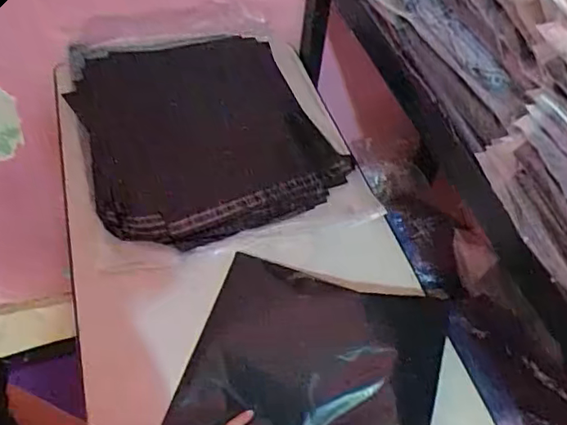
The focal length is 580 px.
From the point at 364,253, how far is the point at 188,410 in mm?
316

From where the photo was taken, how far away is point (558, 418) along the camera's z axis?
1.062 m

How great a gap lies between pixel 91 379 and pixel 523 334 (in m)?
0.832

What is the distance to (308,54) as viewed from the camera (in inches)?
48.61

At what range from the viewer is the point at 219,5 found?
1.075 metres

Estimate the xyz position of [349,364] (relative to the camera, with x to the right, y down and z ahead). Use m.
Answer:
(0.076, 0.174, 0.671)

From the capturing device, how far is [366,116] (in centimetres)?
128.7

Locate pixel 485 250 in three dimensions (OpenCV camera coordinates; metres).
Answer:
(0.442, 0.083, 1.278)

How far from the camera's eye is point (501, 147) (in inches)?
23.46

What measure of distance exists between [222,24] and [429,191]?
2.003ft

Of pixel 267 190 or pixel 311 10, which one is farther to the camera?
pixel 311 10

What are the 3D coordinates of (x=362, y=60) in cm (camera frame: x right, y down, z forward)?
(15.4, -29.8, 114.7)

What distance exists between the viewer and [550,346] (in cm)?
112.3

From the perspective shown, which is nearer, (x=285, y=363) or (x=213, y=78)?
(x=285, y=363)

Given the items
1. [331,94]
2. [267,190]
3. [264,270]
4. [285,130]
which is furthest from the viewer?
[331,94]

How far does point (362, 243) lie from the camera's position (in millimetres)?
826

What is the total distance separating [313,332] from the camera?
70.6 cm

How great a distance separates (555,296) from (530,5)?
74.9 cm

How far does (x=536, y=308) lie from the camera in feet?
3.833

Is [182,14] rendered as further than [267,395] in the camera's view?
Yes

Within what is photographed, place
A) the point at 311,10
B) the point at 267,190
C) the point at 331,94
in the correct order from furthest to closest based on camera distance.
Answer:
1. the point at 331,94
2. the point at 311,10
3. the point at 267,190

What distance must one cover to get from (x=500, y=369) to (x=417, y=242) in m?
0.395

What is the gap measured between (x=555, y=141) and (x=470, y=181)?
2.705 feet
